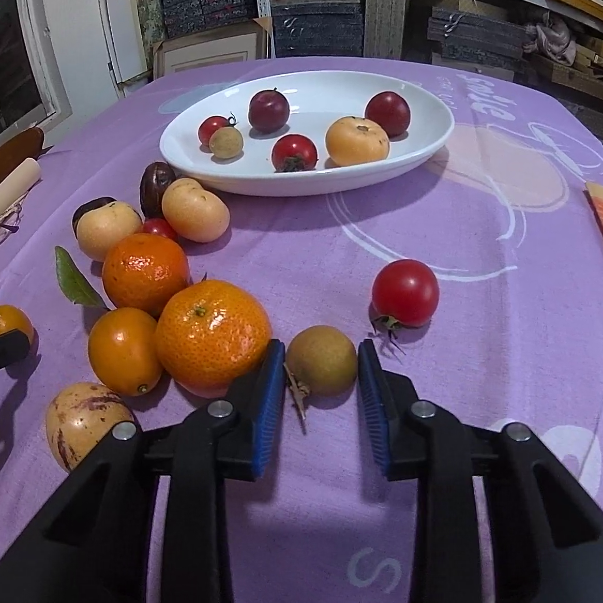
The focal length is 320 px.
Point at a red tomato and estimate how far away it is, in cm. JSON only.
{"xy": [406, 291], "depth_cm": 13.0}
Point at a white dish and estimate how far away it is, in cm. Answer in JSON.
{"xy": [320, 97], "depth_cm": 32.8}
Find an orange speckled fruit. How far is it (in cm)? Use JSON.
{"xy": [214, 333], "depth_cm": 10.6}
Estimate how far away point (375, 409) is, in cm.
8.3
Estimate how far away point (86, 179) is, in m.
0.28
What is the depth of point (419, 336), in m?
0.14
